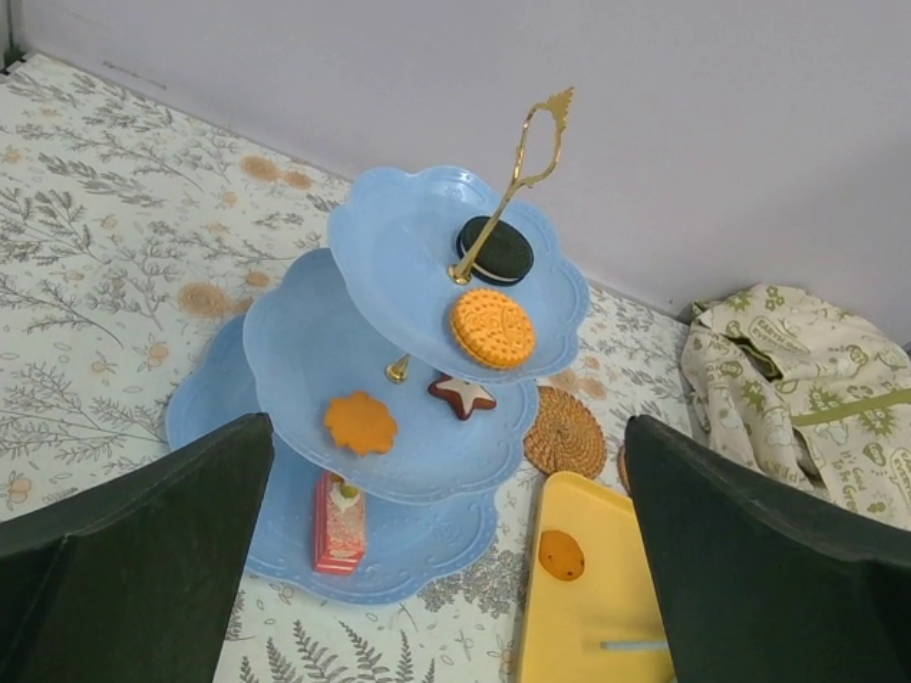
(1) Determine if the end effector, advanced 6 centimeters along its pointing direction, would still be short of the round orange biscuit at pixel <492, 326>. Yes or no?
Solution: yes
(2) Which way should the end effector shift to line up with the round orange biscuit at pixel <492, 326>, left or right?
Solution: right
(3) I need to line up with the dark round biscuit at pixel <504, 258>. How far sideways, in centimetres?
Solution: 2.8 centimeters to the right
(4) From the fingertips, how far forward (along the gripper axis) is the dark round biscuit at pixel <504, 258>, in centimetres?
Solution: 18.8 centimeters
